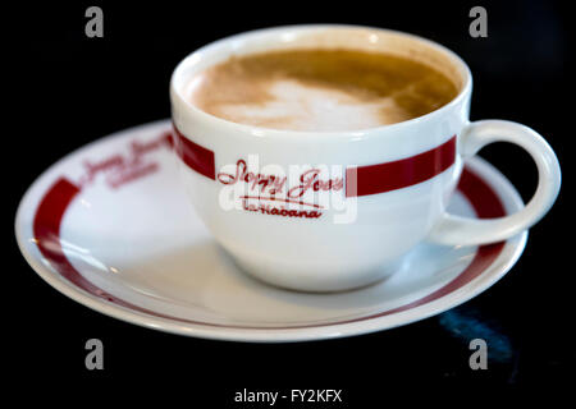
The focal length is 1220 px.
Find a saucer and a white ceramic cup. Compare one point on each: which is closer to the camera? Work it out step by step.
Saucer: at (192, 281), depth ≈ 36.8 cm
White ceramic cup: at (339, 171), depth ≈ 32.9 cm
Depths: 32.9 < 36.8
Closer: white ceramic cup
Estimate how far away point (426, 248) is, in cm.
38.2
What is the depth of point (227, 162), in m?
0.337
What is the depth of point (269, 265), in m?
0.352
